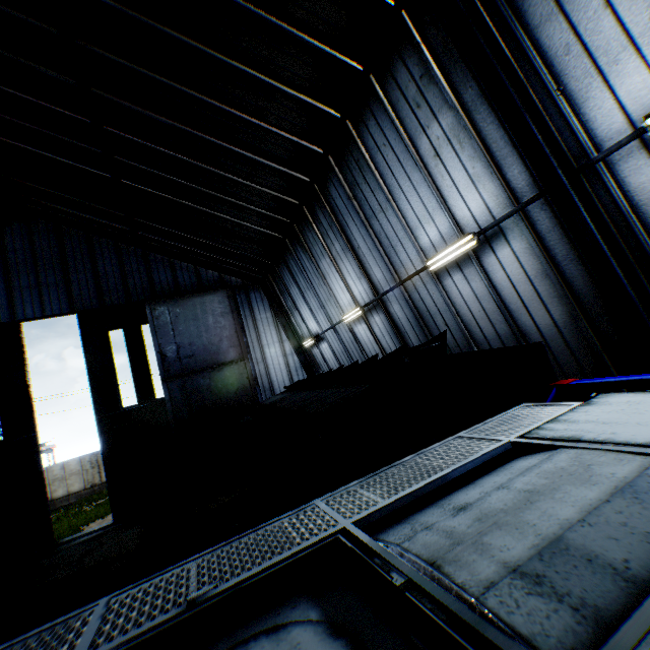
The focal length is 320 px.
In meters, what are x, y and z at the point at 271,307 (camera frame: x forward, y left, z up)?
(20.48, 3.36, 1.12)

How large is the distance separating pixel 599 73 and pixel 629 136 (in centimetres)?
111

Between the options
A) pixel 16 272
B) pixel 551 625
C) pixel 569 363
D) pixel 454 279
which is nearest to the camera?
pixel 551 625

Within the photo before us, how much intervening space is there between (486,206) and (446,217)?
111 centimetres

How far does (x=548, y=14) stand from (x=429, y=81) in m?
2.38

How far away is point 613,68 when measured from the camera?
481 cm

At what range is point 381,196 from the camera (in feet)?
31.8

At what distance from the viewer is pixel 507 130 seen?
628 cm

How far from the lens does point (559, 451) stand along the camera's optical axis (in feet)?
7.54

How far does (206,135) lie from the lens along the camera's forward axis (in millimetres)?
10969

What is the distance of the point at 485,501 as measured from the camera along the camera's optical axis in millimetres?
1920

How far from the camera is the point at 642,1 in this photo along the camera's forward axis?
4.35 metres

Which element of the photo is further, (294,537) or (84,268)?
(84,268)

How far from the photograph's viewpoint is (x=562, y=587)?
122 centimetres

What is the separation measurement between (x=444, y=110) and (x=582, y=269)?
14.4 feet

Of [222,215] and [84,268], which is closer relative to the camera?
[222,215]

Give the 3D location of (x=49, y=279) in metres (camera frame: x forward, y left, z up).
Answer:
(16.70, 14.17, 2.32)

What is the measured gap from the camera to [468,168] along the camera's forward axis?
23.6 ft

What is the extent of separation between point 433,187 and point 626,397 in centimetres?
652

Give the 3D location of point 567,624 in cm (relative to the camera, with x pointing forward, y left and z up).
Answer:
(109, -81, -100)

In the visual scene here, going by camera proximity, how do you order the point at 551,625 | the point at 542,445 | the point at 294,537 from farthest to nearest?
the point at 542,445 → the point at 294,537 → the point at 551,625

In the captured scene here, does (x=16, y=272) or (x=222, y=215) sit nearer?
(x=222, y=215)

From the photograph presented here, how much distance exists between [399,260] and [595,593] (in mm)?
9589
